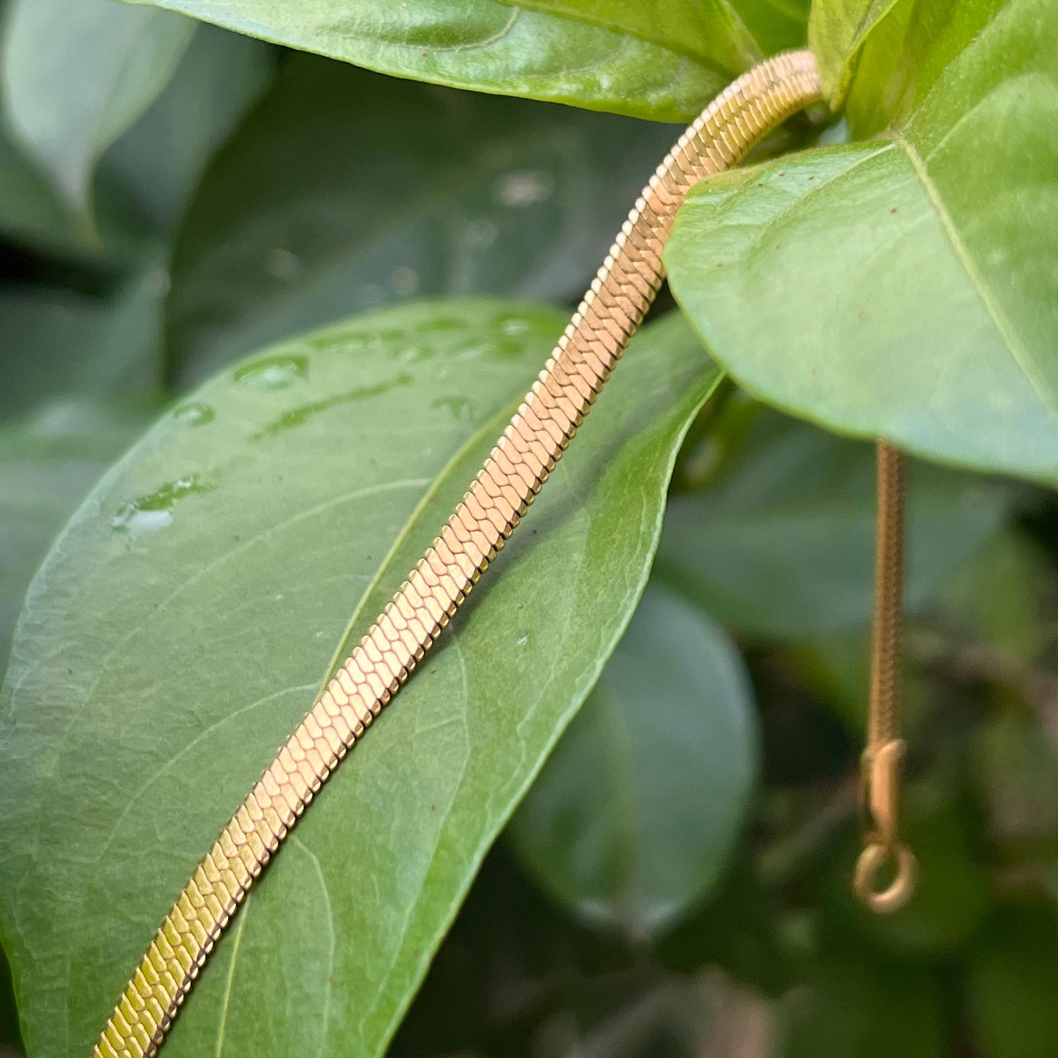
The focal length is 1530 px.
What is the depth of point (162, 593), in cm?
9.3
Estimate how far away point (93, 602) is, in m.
0.09
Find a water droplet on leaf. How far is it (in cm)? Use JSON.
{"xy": [156, 506], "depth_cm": 9.5}
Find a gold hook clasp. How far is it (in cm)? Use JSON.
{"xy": [884, 832], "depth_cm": 11.1}
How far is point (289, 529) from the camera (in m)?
0.10
